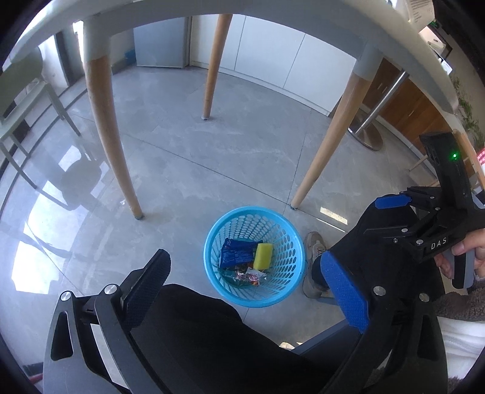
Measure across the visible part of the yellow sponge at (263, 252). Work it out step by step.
True size ≈ 9.9 cm
Edges: (260, 271), (266, 242)
Apparent size = sqrt((266 - 260)^2 + (271 - 242)^2) = 30 px
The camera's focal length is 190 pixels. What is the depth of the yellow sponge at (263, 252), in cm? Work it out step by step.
Distance = focal length * true size / apparent size = 190 * 9.9 / 30 = 62.7 cm
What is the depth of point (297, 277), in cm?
43.6
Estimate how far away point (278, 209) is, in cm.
80.9
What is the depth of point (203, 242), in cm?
69.3
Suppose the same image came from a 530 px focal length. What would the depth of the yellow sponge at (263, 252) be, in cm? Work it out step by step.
Distance = focal length * true size / apparent size = 530 * 9.9 / 30 = 174.9 cm
